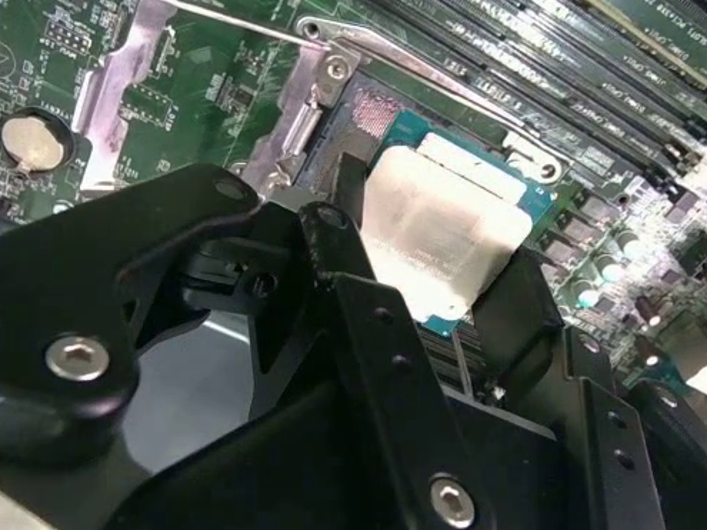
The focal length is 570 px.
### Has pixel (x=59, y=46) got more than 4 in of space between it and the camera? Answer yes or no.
yes

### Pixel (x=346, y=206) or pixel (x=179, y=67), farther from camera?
Looks like pixel (x=179, y=67).

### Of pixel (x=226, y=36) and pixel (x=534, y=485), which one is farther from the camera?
It's pixel (x=226, y=36).

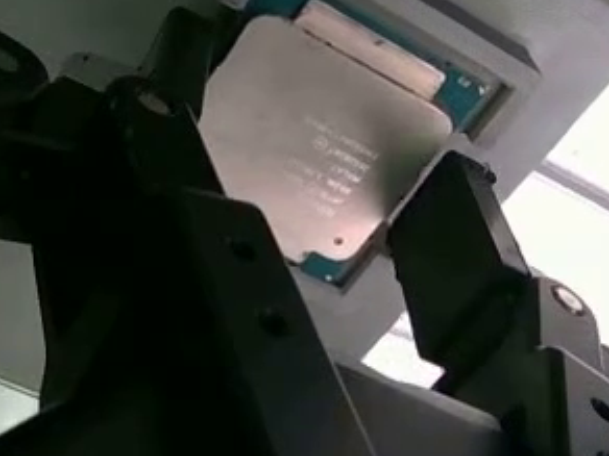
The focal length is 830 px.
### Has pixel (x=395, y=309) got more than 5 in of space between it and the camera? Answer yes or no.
yes

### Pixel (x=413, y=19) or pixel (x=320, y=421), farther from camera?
Looks like pixel (x=413, y=19).

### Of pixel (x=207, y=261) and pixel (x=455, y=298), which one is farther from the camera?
It's pixel (x=455, y=298).

